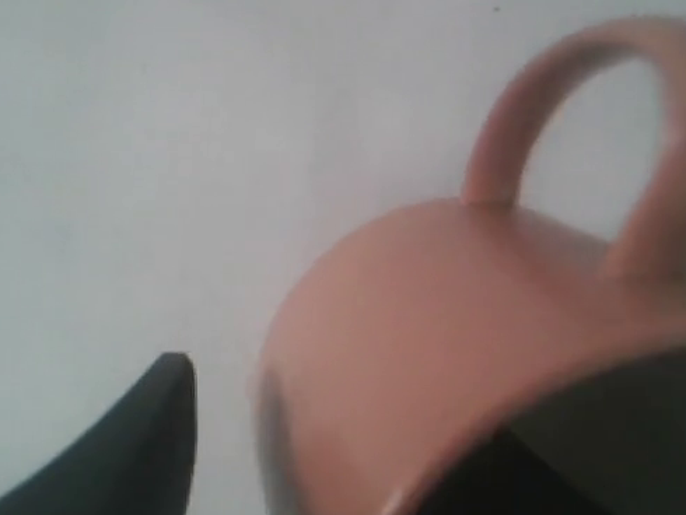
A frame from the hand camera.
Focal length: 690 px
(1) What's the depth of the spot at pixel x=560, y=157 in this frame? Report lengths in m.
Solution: 0.17
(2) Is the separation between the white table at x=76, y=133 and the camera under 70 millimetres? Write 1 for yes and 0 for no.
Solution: 0
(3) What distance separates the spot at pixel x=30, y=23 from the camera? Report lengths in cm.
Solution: 14
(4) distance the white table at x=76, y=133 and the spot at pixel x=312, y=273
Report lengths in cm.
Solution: 6
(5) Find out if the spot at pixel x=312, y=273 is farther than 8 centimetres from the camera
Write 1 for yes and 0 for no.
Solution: 1
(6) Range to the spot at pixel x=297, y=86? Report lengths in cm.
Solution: 16
